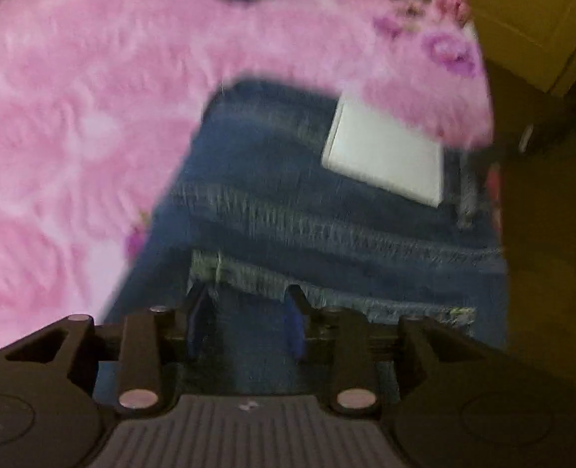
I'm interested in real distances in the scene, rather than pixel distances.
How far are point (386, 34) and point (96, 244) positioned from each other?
0.401m

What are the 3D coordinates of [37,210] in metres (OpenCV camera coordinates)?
(-0.202, -0.017, 0.255)

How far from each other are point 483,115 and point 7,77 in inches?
22.01

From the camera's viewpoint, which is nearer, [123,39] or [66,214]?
[66,214]

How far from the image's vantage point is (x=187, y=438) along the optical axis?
5.4 centimetres

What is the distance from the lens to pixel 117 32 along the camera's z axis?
0.369 m

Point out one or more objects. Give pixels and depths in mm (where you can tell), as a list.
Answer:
- jeans (305,203)
- pink bed (6,133): 289 mm

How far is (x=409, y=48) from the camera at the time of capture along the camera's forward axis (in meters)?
0.399

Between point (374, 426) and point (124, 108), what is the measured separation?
34.4 cm

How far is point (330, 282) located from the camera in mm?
186

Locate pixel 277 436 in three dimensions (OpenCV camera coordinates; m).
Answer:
(-0.001, 0.034, 0.056)

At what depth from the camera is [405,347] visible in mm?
89

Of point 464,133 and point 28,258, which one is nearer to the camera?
point 28,258

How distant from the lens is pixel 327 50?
1.241 ft

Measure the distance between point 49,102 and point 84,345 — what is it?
1.138ft

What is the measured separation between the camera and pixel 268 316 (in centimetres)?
17.0

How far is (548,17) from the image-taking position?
3.982ft

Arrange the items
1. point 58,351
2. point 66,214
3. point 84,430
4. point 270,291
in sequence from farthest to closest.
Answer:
point 66,214 → point 270,291 → point 58,351 → point 84,430
